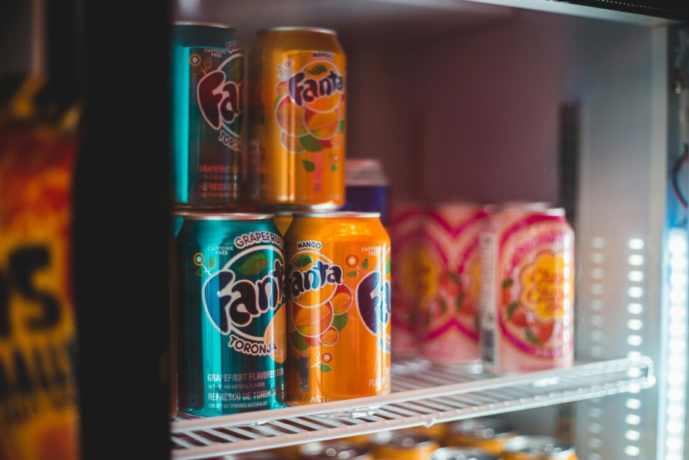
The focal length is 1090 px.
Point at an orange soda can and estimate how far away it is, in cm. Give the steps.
Pixel: (337, 308)
Edges: (337, 400), (338, 212)
Span in pixels = √((338 - 337)² + (400 - 212)²) = 188 px
True span ≈ 11.9 cm
Distance = focal length · true span / span in pixels = 1090 · 11.9 / 188 = 69.0 cm
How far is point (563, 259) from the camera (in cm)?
78.4
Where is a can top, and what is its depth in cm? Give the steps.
Pixel: (338, 214)
Edges: (294, 214), (379, 215)
Span in pixels = √((379 - 294)² + (215 - 214)²) = 85 px
True span ≈ 5.5 cm
Distance = focal length · true span / span in pixels = 1090 · 5.5 / 85 = 70.5 cm
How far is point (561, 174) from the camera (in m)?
0.865
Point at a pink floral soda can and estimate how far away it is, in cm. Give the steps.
Pixel: (527, 290)
Edges: (526, 370), (528, 205)
Span in pixels = √((528 - 526)² + (370 - 205)²) = 165 px
True span ≈ 11.9 cm
Distance = focal length · true span / span in pixels = 1090 · 11.9 / 165 = 78.6 cm
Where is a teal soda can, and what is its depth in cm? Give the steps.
Pixel: (230, 314)
Edges: (230, 214), (230, 413)
Span in pixels = 413 - 214 = 199 px
True span ≈ 12.1 cm
Distance = focal length · true span / span in pixels = 1090 · 12.1 / 199 = 66.3 cm
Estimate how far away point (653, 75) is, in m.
0.806
